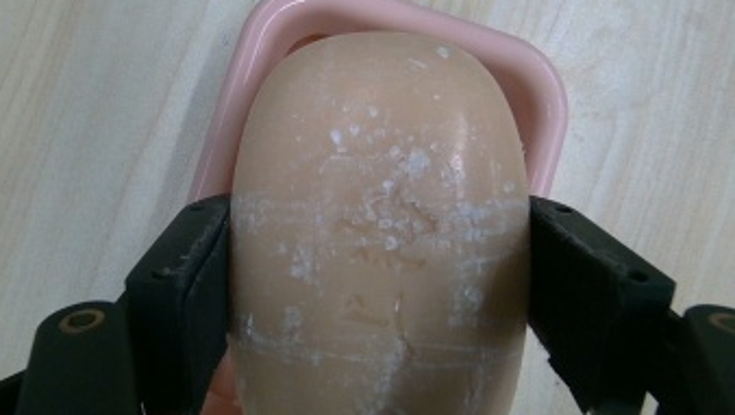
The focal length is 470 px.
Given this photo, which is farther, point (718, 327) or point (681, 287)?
point (681, 287)

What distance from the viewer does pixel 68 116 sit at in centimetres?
13.6

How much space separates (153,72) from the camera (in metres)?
0.139

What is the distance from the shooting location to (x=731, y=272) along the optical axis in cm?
16.4

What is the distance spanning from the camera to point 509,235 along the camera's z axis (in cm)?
8.4

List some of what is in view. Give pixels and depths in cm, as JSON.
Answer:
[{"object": "pink soap dish", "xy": [279, 20], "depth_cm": 11.6}]

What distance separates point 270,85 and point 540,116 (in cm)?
7.1

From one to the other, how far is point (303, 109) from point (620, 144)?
4.76 inches

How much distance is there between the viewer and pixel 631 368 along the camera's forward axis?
2.89 inches

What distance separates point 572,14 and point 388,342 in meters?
0.130

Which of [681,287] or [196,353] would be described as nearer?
[196,353]

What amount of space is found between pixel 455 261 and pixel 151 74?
112 mm

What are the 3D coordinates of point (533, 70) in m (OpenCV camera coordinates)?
(0.042, -0.035, 0.122)

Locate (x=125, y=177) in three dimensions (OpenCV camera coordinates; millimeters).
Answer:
(-74, -9, 139)

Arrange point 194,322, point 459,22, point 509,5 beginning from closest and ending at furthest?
point 194,322 → point 459,22 → point 509,5

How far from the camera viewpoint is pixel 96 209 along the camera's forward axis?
13.8 cm

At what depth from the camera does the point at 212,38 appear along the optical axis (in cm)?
14.1

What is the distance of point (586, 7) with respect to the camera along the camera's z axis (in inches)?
6.10
